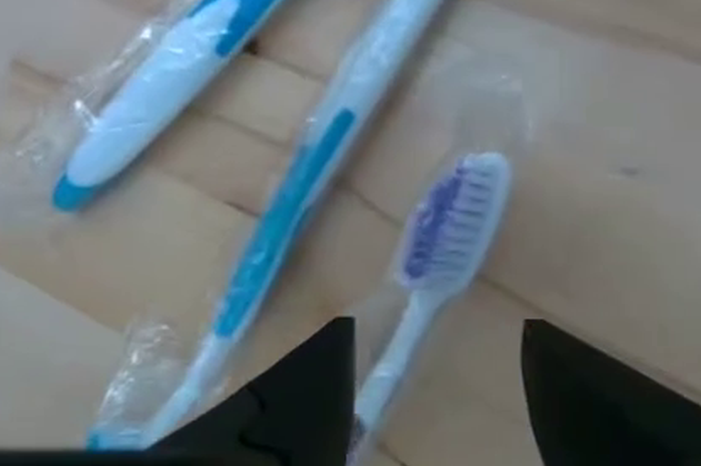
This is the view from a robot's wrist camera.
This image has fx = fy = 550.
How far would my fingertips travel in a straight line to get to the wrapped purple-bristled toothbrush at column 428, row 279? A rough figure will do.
16mm

